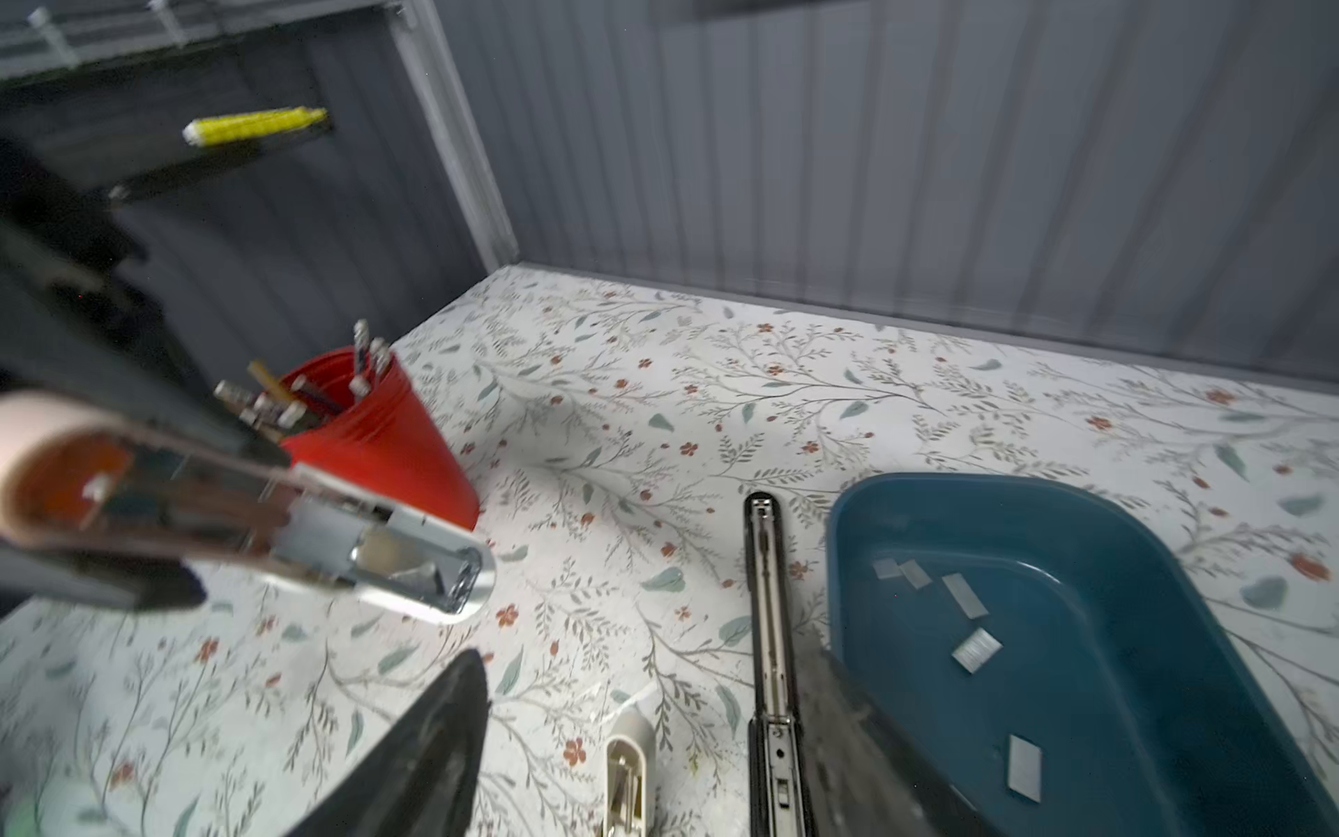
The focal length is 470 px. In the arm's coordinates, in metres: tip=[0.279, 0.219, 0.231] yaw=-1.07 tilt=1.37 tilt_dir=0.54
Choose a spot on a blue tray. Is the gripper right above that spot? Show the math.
Blue tray: at (1118, 678)
Where the gripper would land: below the image
Gap right in the image ≈ 0.225 m
Gap up in the image ≈ 0.068 m
Image right, in the arm's axes = (cos(yaw), sin(yaw)) = (cos(-1.07), sin(-1.07)) = (0.480, -0.877)
Image up, in the arm's axes = (-sin(yaw), cos(yaw)) = (0.877, 0.480)
Move = gap right × image right + gap up × image up = 0.225 × (0.480, -0.877) + 0.068 × (0.877, 0.480) = (0.168, -0.165) m
Target = tip + move = (0.279, 0.219) + (0.168, -0.165) = (0.447, 0.054) m
Length of the move = √(0.168² + (-0.165)²) = 0.235 m
Lined up (within 0.02 m)? 0.235 ≥ 0.02, so no
